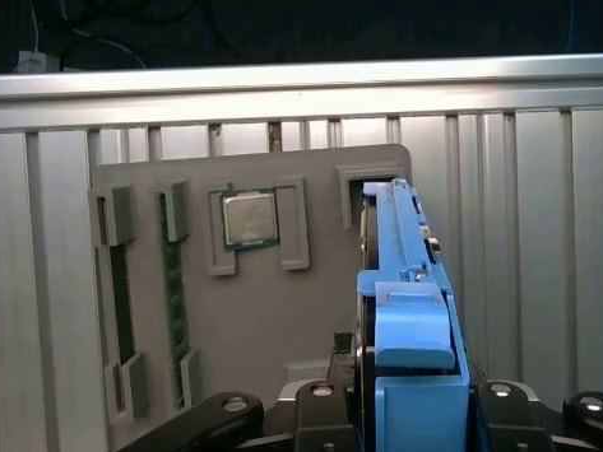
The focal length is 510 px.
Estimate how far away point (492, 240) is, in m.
0.351
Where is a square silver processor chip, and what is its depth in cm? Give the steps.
Pixel: (249, 213)
Edge pixels: (247, 193), (252, 245)
Span in pixels = √((252 - 247)² + (245 - 193)²) = 52 px
Physical span ≈ 3.4 cm
Depth = focal length × physical span / span in pixels = 510 × 3.4 / 52 = 33.3 cm
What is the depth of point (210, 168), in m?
0.335
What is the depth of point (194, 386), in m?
0.324
